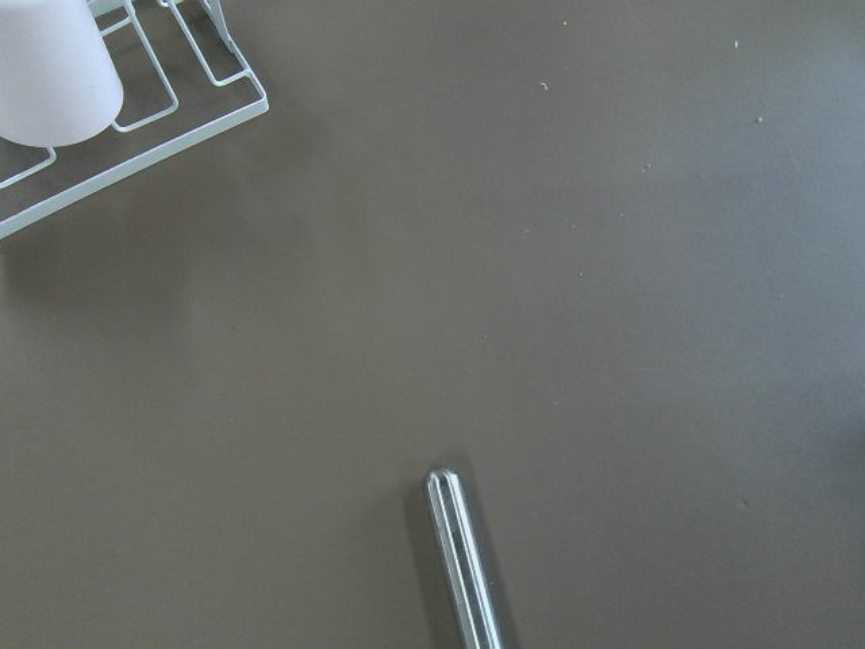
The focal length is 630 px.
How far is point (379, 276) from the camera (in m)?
0.430
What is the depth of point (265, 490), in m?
0.385
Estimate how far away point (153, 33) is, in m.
0.456
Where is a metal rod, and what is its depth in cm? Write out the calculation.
Position in the image: (446, 494)
Edge pixels: (443, 564), (478, 555)
Size in the image = √((478 − 443)² + (564 − 555)²) = 36 px
Actual size ≈ 2.2 cm
Depth = focal length × actual size / size in the image = 630 × 2.2 / 36 = 38.5 cm
